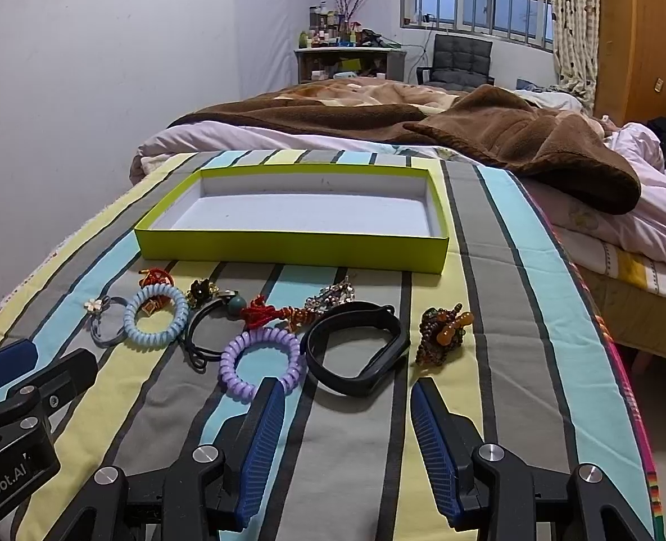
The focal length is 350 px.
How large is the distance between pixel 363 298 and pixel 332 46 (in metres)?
2.697

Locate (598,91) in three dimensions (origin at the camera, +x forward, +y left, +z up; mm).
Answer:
(1596, -1773, 1285)

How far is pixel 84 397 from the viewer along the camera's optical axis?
0.175 m

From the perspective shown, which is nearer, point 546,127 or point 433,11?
point 546,127

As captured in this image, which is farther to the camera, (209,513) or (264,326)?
(264,326)

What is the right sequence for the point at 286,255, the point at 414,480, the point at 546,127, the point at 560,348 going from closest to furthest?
the point at 414,480 → the point at 560,348 → the point at 286,255 → the point at 546,127

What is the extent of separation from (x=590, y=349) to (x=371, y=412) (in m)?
0.164

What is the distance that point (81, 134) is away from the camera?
1037mm

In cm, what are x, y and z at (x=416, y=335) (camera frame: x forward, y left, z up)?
(21.9, -5.4, -4.2)

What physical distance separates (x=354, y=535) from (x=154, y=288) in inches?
8.57

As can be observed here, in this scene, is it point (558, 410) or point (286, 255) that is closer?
point (558, 410)

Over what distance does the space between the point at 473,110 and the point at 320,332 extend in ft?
2.577

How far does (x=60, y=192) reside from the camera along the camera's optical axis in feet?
3.363

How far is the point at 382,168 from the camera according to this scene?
14.80 inches

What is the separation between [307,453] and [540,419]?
0.433 feet

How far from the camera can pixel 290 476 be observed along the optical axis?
0.471ft

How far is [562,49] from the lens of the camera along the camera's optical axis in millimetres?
1676

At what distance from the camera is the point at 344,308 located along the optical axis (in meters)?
0.217

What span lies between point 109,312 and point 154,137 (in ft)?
2.313

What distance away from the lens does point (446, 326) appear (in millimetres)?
196

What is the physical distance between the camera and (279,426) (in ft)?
0.355

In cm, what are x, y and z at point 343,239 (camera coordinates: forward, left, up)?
(26.1, -0.8, 2.3)

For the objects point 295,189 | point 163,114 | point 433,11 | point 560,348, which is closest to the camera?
point 560,348
